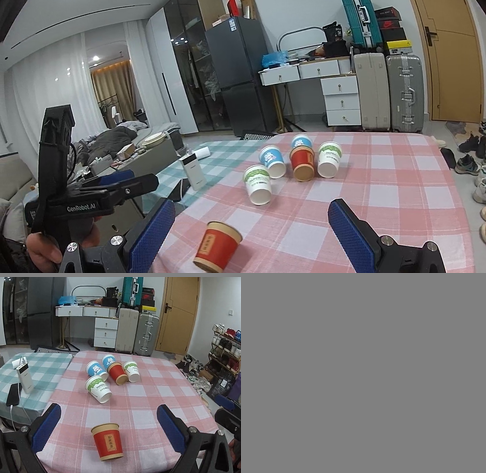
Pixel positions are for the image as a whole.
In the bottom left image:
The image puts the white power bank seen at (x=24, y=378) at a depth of forty-two centimetres.
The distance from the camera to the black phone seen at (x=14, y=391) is forty-two centimetres.
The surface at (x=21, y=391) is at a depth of forty-five centimetres.
